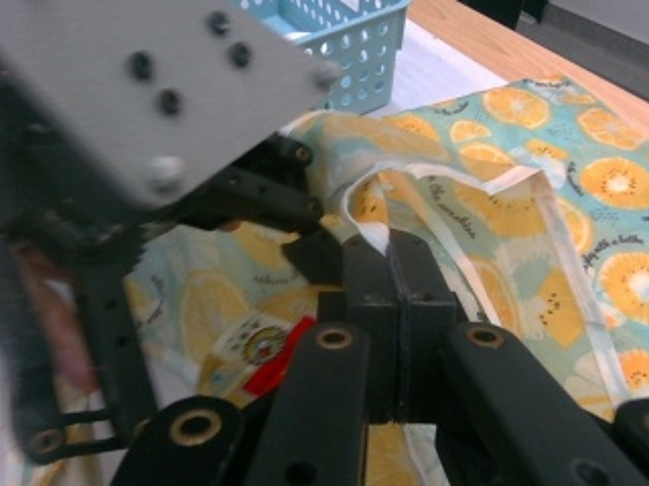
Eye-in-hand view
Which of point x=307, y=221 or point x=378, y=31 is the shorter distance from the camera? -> point x=307, y=221
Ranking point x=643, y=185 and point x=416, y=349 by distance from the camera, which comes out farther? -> point x=643, y=185
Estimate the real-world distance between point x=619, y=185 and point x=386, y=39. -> approximately 18.4 cm
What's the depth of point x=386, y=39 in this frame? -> approximately 29.9 cm
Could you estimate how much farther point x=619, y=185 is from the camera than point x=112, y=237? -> approximately 15.7 cm
